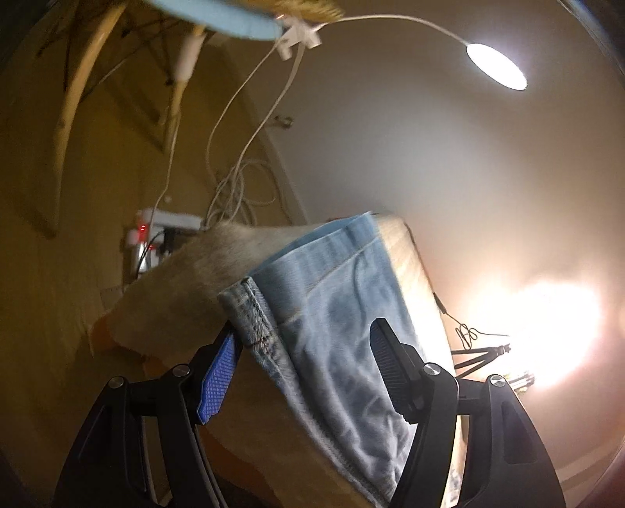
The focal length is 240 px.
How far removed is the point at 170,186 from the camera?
1.516 ft

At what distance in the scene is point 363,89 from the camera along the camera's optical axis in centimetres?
61.1

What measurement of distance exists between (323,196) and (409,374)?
0.73 metres

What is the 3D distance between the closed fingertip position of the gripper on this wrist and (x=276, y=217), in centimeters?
65.8

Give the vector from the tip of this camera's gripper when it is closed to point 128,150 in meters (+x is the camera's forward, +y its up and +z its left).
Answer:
(0.251, 0.282, 0.408)

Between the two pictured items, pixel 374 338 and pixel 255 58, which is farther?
pixel 255 58

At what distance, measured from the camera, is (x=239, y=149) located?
27.48 inches

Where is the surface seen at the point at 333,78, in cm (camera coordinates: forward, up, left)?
(64.1, 61.5, -8.0)

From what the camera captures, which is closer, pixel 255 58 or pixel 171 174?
pixel 171 174

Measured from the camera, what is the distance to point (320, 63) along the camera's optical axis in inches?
25.34

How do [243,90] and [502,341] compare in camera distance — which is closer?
[502,341]

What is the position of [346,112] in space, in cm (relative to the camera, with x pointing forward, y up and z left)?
(65.5, 47.1, -11.5)

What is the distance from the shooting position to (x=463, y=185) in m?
0.55

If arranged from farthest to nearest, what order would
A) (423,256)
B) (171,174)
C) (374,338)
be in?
(423,256) → (171,174) → (374,338)

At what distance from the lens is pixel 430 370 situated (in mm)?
69

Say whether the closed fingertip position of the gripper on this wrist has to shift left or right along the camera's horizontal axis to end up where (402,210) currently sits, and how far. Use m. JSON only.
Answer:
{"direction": "right", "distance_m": 0.268}

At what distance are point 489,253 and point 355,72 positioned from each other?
0.70 meters

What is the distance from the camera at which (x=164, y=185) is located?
0.45 m

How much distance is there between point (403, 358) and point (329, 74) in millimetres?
882

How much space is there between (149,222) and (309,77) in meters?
0.72

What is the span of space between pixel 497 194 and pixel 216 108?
36.37 inches

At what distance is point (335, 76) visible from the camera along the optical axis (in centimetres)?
63.6

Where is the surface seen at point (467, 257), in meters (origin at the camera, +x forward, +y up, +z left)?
(0.584, 0.008, -0.454)

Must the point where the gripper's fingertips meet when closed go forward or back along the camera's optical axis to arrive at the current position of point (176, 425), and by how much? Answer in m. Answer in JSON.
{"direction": "back", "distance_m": 0.083}

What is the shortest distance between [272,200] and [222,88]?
52.4 cm

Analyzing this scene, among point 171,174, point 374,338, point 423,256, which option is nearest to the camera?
point 374,338

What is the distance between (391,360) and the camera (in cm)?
8.4
